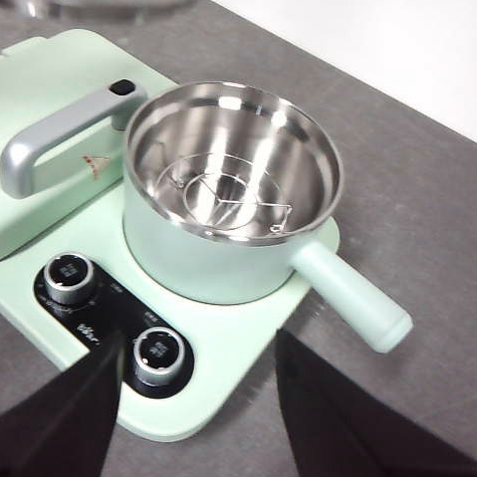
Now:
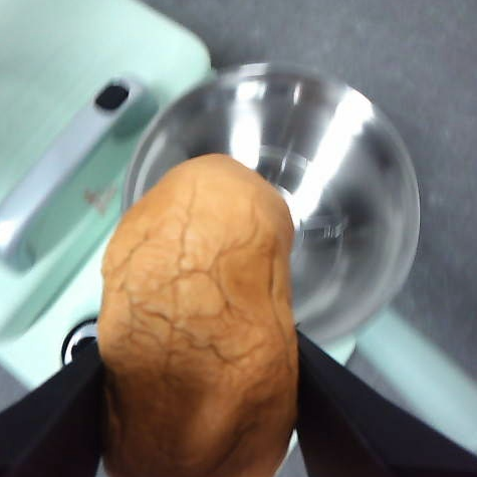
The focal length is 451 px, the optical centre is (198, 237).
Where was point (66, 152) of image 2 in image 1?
[81, 111]
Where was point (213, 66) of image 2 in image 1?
hidden
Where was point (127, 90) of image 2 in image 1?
[134, 86]
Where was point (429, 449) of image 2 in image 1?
on the gripper
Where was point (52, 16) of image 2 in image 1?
[75, 57]
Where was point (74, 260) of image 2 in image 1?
[60, 212]
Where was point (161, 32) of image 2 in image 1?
[155, 79]
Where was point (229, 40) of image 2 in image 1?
hidden
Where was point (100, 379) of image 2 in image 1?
on the gripper
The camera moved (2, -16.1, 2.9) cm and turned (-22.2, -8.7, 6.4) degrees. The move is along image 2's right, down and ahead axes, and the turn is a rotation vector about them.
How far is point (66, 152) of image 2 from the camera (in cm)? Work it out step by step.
Match in image 1: (81, 111)
Lens distortion: small
Without the rotation = (81, 111) rotated by (22.2, 8.7, -6.4) degrees = (110, -90)
Shift in y = -90 - 152 = -242 px
Pixels from centre = -90 - 237 = -327 px
Depth = (focal length × move down - pixels from centre × move ahead) / shift = (451 × (-16.1) - (-327) × 2.9) / (-242) = (-7261.1 - (-948.3)) / (-242) = -6312.8 / (-242) = 26.1 cm
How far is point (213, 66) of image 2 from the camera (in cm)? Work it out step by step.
Match in image 1: hidden, so can't triangulate
Depth by eye ≈ 42.2 cm
